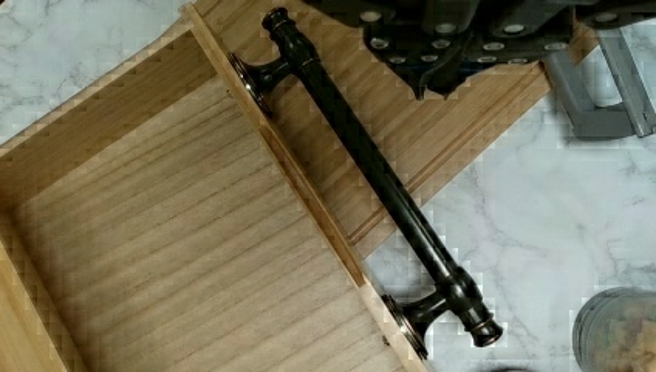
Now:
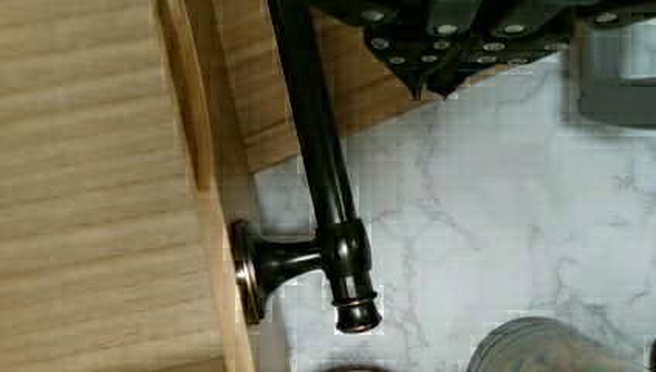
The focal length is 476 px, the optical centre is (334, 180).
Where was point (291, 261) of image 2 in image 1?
[429, 310]
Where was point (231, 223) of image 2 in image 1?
[383, 299]
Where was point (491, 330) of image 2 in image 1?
[578, 310]
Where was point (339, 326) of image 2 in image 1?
[476, 344]
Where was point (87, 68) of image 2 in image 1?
[231, 229]
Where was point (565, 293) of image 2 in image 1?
[621, 265]
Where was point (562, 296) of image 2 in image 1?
[619, 268]
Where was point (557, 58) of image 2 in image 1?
[546, 100]
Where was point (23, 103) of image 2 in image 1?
[196, 268]
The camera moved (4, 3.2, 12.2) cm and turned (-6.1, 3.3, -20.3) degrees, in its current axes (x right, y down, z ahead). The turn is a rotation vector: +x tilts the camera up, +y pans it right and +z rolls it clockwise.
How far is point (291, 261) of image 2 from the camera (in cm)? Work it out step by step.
In image 1: (429, 310)
Lens distortion: small
Without the rotation = (429, 310) rotated by (6.1, -3.3, 20.3) degrees = (359, 276)
Disparity in x = 359 - 291 = 68 px
Pixels from centre = 359 - 334 = 25 px
Depth = (focal length * move right - pixels from centre * move ahead) / disparity = (476 * 4 - 25 * 12.2) / 68 = (1904 - 305) / 68 = 1599 / 68 = 23.5 cm
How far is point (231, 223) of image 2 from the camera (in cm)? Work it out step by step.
In image 1: (383, 299)
Lens distortion: small
Without the rotation = (383, 299) rotated by (6.1, -3.3, 20.3) degrees = (321, 252)
Disparity in x = 321 - 231 = 90 px
Pixels from centre = 321 - 334 = -13 px
Depth = (focal length * move right - pixels from centre * move ahead) / disparity = (476 * 4 - (-13) * 12.2) / 90 = (1904 - (-158.6)) / 90 = 2062.6 / 90 = 22.9 cm
